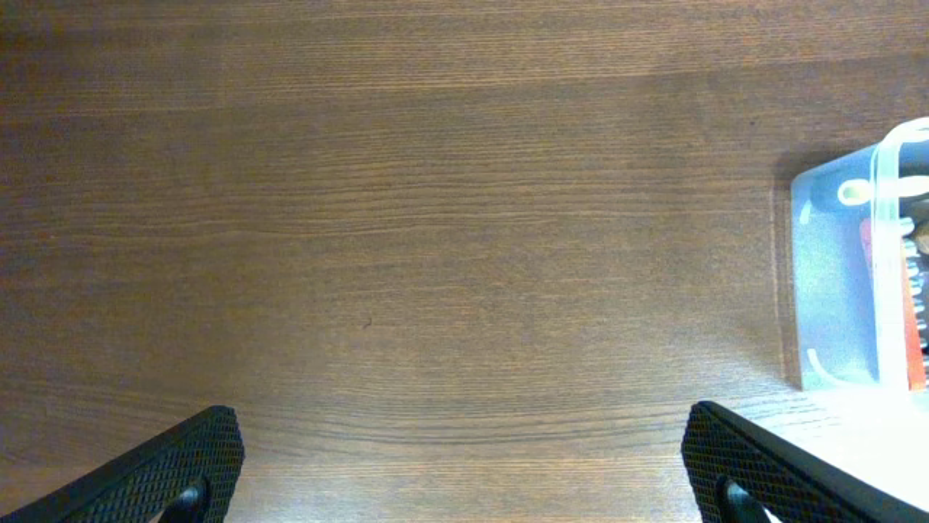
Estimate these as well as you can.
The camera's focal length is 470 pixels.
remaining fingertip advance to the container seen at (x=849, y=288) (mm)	222
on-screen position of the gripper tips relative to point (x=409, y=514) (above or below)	above
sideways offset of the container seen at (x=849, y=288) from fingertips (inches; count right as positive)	+10.8
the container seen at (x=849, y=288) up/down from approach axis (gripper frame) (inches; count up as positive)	-3.6
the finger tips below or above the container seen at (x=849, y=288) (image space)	below
